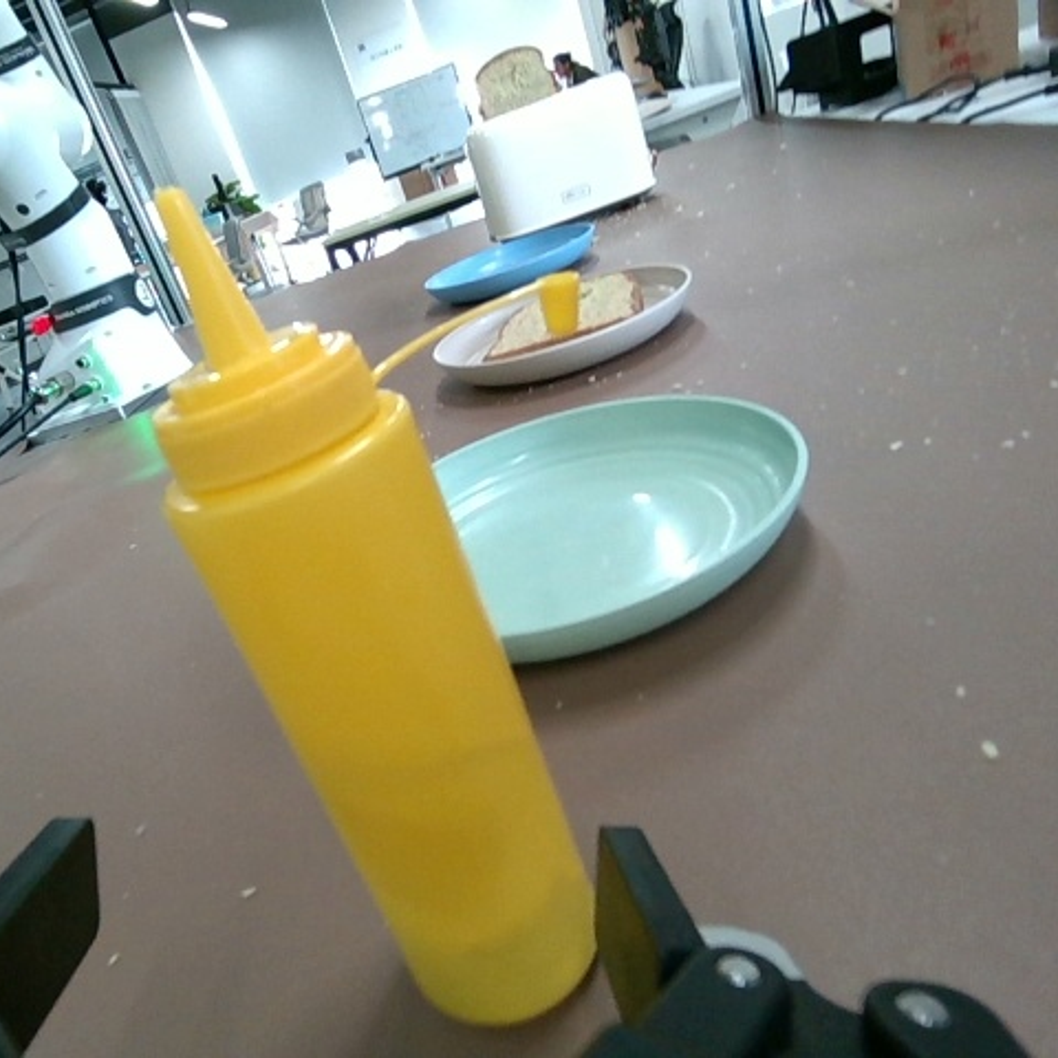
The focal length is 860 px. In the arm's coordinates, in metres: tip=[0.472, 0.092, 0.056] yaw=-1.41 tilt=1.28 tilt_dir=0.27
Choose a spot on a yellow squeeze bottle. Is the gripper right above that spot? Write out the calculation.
Yellow squeeze bottle: pixel (353, 662)
Where the gripper would land: (354, 843)
Gap right in the image ≈ 0.016 m
Gap up in the image ≈ -0.002 m
Image right, in the arm's axes = (cos(yaw), sin(yaw)) = (cos(-1.41), sin(-1.41)) = (0.160, -0.987)
Image up, in the arm's axes = (-sin(yaw), cos(yaw)) = (0.987, 0.160)
Move = gap right * image right + gap up * image up = 0.016 * (0.160, -0.987) + (-0.002) * (0.987, 0.160) = (0.001, -0.016) m
Target = tip + move = (0.472, 0.092) + (0.001, -0.016) = (0.473, 0.076) m
Distance to move = sqrt(0.001^2 + (-0.016)^2) = 0.016 m
Lined up (within 0.02 m)? 0.016 < 0.02, so yes
